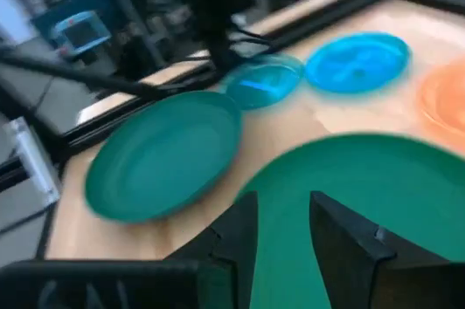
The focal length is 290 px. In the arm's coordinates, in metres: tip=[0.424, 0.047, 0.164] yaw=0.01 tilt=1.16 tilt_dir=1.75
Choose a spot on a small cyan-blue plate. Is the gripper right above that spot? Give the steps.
Small cyan-blue plate: pixel (355, 65)
Spot straight below the gripper: below the picture
Offset right in the picture ≈ 0.088 m
Offset up in the picture ≈ 0.347 m
Picture right, in the arm's axes = (cos(yaw), sin(yaw)) = (cos(0.01), sin(0.01)) = (1.000, 0.010)
Picture up, in the arm's axes = (-sin(yaw), cos(yaw)) = (-0.010, 1.000)
Move = offset right × picture right + offset up × picture up = 0.088 × (1.000, 0.010) + 0.347 × (-0.010, 1.000) = (0.085, 0.348) m
Target = tip + move = (0.424, 0.047) + (0.085, 0.348) = (0.509, 0.395) m
Distance to move = √(0.085² + 0.348²) = 0.358 m
Lined up (within 0.02 m)? 0.358 ≥ 0.02, so no
